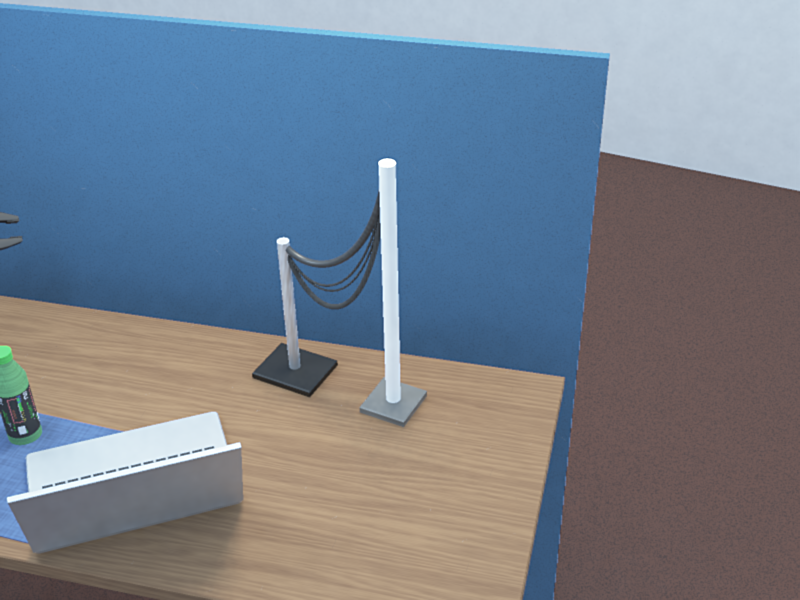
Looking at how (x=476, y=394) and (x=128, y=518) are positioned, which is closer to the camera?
(x=128, y=518)

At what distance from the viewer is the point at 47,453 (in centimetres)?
169.8

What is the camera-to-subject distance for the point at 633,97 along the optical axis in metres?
4.190

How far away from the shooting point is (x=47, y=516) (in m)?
1.455

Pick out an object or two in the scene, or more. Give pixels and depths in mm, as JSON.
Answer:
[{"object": "laptop", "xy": [128, 488], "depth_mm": 1460}]

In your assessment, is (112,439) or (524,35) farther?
(524,35)

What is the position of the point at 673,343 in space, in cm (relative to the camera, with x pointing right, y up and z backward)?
(85.0, -13.5, -337.0)

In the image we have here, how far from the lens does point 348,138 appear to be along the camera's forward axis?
1.878m

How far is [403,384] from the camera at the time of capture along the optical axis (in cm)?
181.7

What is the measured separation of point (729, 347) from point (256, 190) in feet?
6.234

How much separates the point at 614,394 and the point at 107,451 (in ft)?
6.033

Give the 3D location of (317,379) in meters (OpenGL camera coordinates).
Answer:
(-0.139, -0.134, -1.831)

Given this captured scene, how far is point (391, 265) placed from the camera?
1619 mm

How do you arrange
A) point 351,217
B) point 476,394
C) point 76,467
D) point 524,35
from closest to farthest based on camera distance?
1. point 76,467
2. point 476,394
3. point 351,217
4. point 524,35

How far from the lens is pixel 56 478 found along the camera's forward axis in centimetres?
165.4

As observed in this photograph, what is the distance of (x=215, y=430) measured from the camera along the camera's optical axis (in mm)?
1734

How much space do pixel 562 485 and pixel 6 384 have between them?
1127mm

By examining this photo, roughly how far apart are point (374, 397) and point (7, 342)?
2.259 ft
